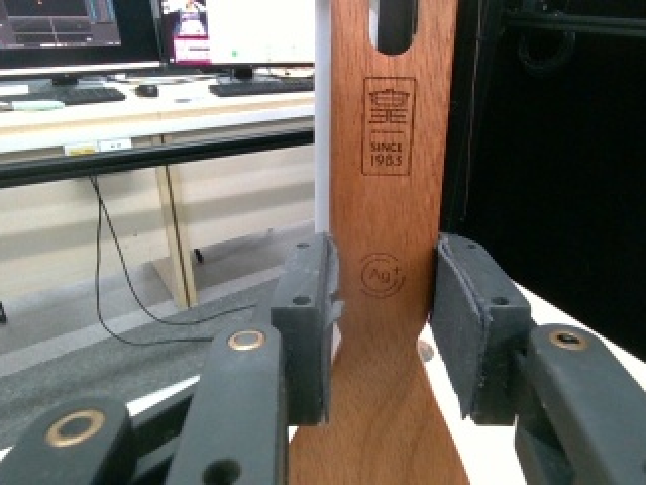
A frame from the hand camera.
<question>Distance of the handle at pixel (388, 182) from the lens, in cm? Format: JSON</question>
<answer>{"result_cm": 10}</answer>
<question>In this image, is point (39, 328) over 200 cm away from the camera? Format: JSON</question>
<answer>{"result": false}</answer>
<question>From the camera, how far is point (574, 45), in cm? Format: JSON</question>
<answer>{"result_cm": 122}</answer>
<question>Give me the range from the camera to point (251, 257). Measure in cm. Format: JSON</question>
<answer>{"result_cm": 199}</answer>
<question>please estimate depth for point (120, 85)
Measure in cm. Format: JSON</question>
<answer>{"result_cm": 152}</answer>
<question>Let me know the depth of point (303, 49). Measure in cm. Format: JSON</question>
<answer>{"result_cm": 182}</answer>
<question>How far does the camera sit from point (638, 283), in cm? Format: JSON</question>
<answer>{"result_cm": 121}</answer>
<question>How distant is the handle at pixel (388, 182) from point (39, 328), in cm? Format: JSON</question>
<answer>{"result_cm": 177}</answer>
